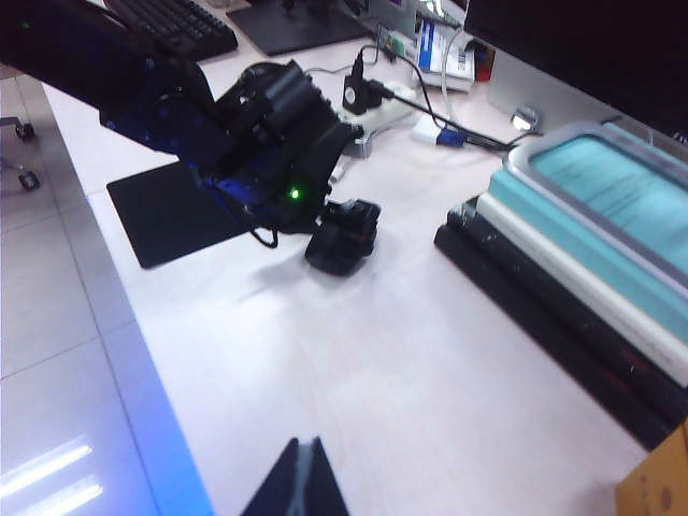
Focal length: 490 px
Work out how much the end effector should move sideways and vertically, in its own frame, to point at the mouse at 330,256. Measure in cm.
1.9 to the left, 18.2 down
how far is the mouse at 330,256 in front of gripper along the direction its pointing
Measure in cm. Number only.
36.8
